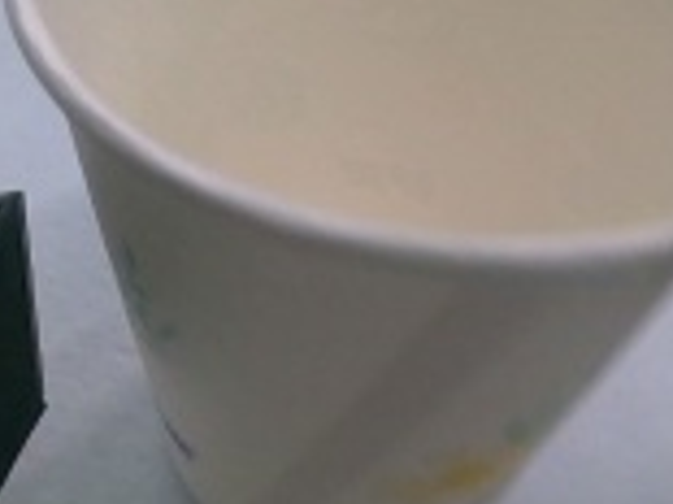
The camera's distance to the spot at pixel [267, 310] comes out to 68 millimetres.
The camera's distance to the spot at pixel [23, 141] comes out to 170 millimetres.
Of the spot at pixel [510, 449] and the spot at pixel [84, 406], the one sitting further away is the spot at pixel [84, 406].
Along the camera's viewing axis, the spot at pixel [136, 262] is 78 millimetres out.
The spot at pixel [102, 488] sits 128 millimetres from the camera.
